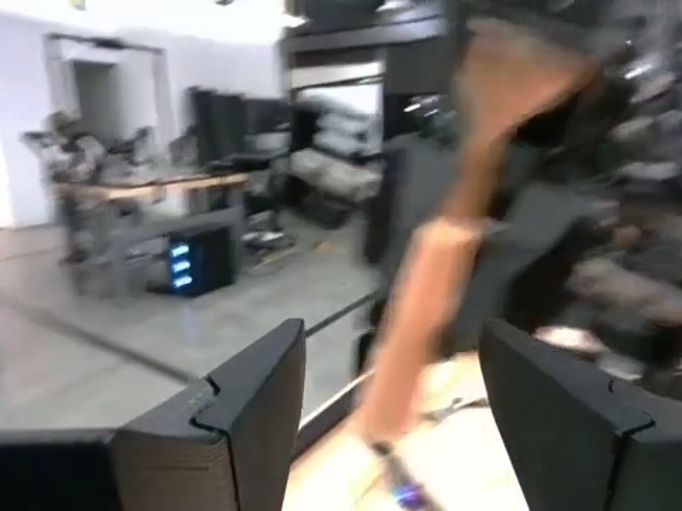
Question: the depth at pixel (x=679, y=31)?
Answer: Its depth is about 3624 mm.

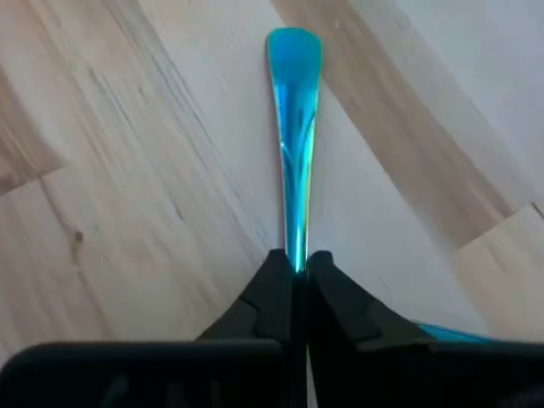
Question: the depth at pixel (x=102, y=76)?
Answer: Its depth is about 98 mm.

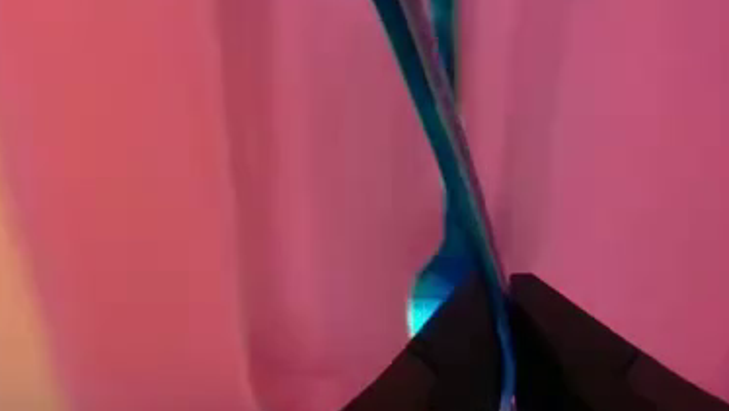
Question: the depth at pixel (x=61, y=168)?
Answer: Its depth is about 176 mm.

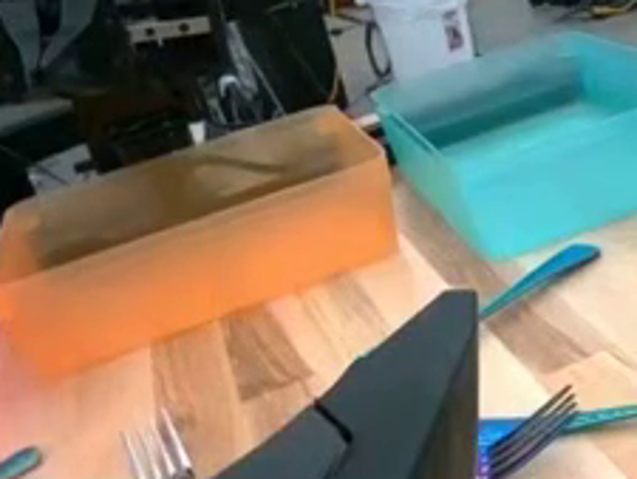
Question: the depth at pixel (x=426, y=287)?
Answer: Its depth is about 515 mm.

